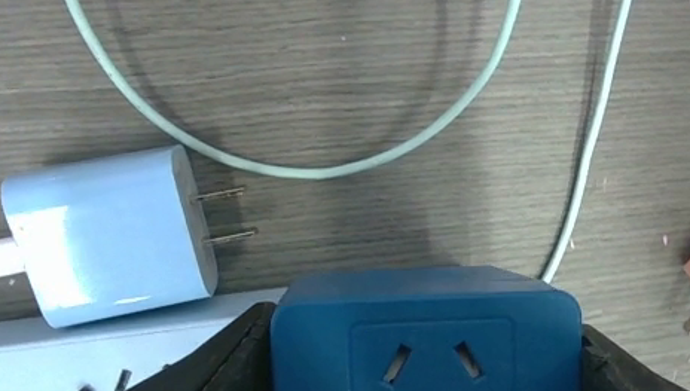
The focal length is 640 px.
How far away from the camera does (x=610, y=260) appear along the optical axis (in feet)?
0.693

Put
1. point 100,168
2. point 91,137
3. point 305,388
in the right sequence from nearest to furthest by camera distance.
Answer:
point 305,388 < point 100,168 < point 91,137

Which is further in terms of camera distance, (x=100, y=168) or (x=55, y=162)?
(x=55, y=162)

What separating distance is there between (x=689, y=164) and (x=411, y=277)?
12.3 cm

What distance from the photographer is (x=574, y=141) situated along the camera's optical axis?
0.664 feet

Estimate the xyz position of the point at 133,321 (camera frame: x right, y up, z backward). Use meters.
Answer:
(-0.058, -0.036, -0.187)

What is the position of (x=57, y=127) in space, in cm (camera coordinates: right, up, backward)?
(-7.9, 1.8, -19.8)

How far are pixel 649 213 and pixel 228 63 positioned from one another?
144 millimetres

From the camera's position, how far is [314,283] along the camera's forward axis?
139mm

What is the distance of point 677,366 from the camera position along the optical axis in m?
0.220

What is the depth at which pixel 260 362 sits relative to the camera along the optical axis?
0.392 feet

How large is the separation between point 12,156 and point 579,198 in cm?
17.0

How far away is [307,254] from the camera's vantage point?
207 millimetres

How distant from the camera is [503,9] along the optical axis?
194 millimetres

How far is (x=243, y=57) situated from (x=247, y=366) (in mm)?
108

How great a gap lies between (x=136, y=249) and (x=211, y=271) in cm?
2.4

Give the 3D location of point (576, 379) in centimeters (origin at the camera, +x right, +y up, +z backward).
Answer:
(4.4, -3.5, -11.4)

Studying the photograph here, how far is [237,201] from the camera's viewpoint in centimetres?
20.3

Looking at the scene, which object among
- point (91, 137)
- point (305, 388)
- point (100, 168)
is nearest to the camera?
point (305, 388)

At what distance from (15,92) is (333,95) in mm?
87

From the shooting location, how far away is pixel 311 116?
0.653ft

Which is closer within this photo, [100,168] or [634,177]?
[100,168]

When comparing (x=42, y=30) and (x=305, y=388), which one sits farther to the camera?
(x=42, y=30)
